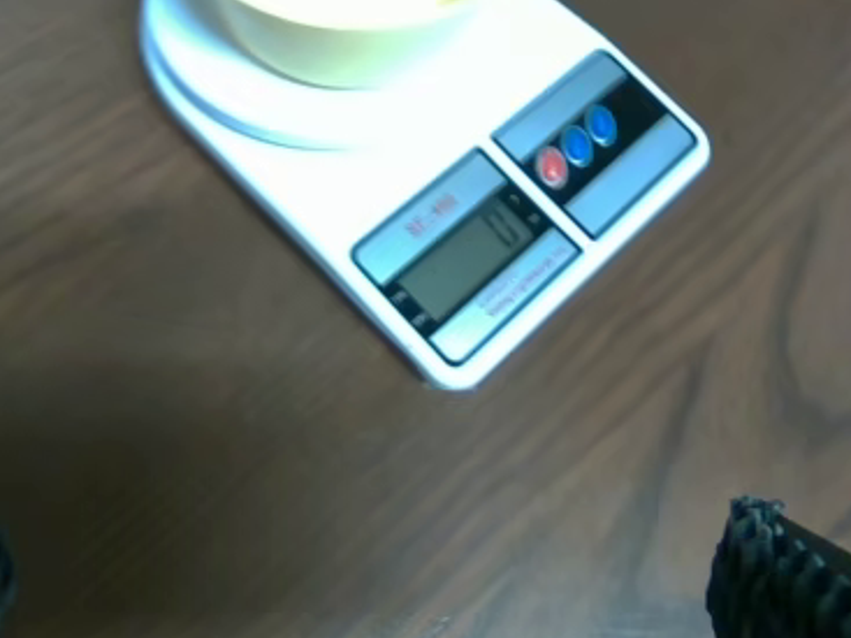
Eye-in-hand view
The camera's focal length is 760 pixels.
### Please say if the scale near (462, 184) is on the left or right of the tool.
right

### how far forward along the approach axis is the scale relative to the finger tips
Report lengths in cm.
19.3 cm

